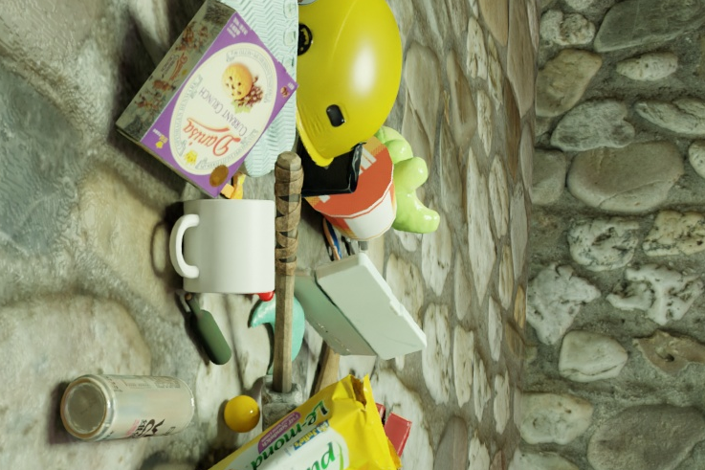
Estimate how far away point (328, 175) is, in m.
1.130
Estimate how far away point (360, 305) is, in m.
1.077
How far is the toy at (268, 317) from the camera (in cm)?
106.9
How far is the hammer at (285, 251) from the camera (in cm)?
95.2
